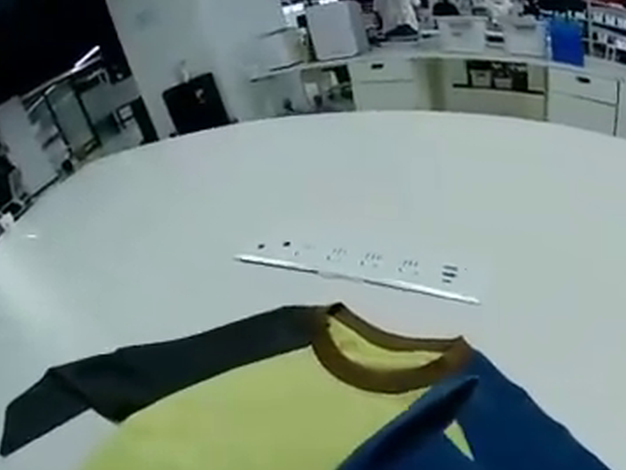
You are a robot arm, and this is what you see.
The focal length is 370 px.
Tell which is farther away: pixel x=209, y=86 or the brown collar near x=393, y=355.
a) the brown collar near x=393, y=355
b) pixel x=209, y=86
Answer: b) pixel x=209, y=86
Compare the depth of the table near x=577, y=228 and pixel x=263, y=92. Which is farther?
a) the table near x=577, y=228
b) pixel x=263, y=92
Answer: b) pixel x=263, y=92
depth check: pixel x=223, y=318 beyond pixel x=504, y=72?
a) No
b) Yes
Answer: a) No
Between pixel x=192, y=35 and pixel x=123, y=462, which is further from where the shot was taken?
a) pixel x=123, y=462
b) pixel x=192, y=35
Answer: b) pixel x=192, y=35
